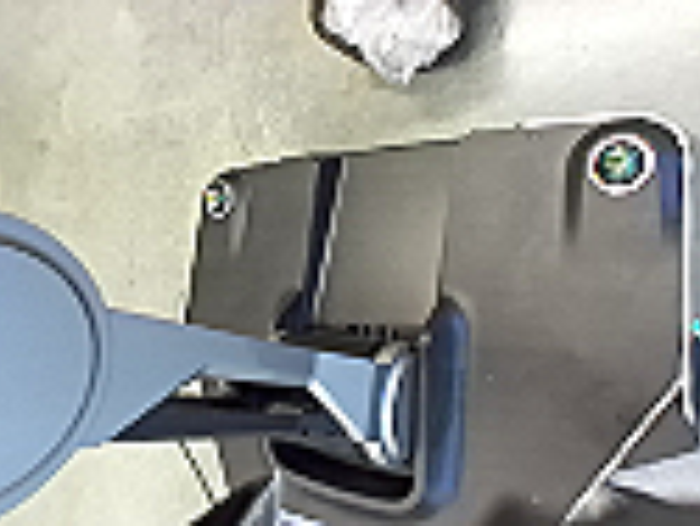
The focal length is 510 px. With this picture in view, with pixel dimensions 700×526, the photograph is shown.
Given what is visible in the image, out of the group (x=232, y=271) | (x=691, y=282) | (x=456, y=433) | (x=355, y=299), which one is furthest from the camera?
(x=232, y=271)

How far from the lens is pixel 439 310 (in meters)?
0.521

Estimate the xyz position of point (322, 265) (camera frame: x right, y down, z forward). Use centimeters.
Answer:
(-3.6, 0.4, 67.5)

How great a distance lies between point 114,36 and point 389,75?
3.228 feet

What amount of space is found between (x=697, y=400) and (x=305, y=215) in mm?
471

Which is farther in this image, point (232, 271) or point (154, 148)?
point (154, 148)

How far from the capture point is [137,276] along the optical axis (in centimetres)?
131.1

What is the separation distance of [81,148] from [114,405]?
1.434m

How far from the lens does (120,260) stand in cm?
135.3

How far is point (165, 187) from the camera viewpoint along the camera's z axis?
126.6cm

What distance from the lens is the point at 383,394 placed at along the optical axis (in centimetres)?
46.5

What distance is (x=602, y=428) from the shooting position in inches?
17.00

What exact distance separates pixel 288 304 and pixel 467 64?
0.507 m

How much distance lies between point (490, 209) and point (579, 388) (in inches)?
7.67

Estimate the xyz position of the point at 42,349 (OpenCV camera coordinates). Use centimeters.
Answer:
(-14.2, 4.0, 23.9)

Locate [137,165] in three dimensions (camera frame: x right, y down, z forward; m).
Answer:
(-0.549, -0.254, 1.331)

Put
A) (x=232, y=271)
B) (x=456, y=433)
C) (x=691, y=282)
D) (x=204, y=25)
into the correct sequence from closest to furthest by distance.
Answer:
(x=691, y=282), (x=456, y=433), (x=232, y=271), (x=204, y=25)

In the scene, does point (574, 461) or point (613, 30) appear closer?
point (574, 461)

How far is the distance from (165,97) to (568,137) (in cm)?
107.6

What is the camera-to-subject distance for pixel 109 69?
1.419 meters

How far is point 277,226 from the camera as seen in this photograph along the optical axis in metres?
0.697

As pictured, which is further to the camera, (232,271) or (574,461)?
(232,271)

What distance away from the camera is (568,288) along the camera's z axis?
46.9 centimetres
